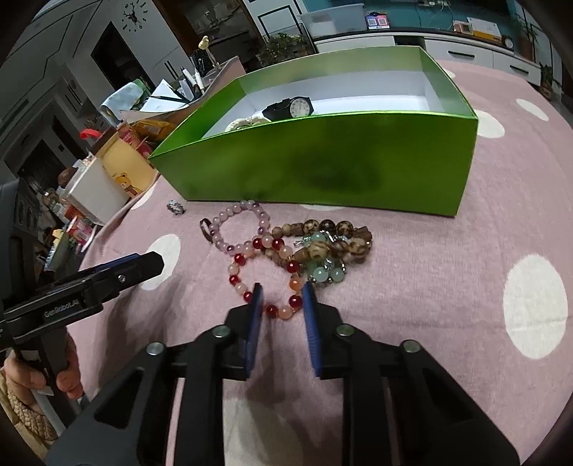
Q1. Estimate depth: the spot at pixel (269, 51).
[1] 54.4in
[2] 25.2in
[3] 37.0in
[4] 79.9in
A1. 1

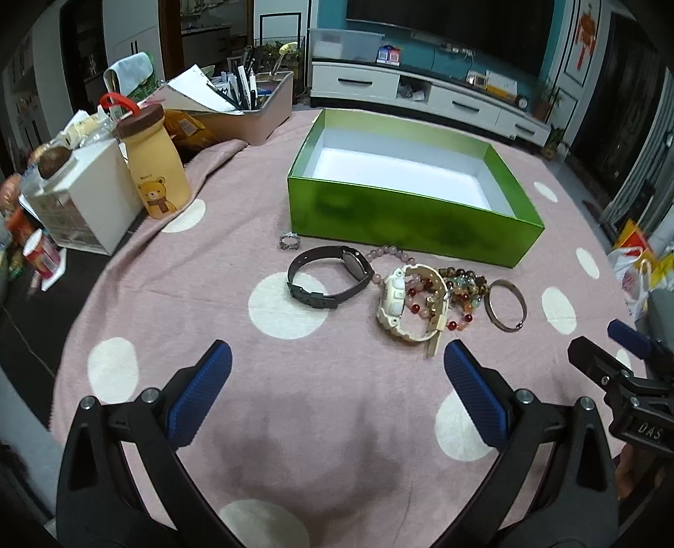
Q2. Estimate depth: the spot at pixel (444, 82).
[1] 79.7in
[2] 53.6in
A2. 2

